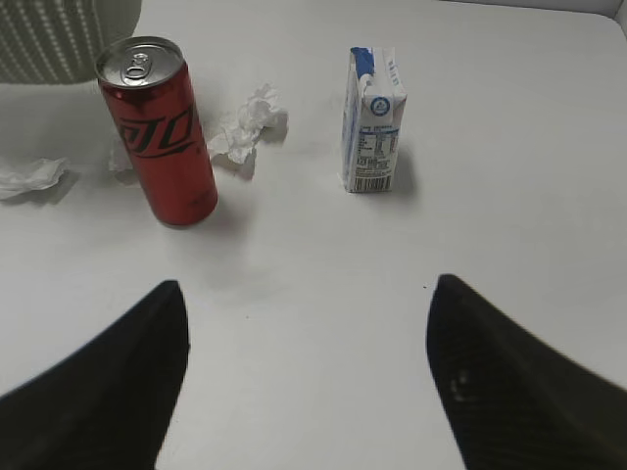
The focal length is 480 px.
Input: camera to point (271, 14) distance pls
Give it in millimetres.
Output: 602
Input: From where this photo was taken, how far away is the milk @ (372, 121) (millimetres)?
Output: 354
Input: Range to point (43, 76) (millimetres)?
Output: 385
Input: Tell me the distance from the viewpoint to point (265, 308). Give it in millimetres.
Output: 349
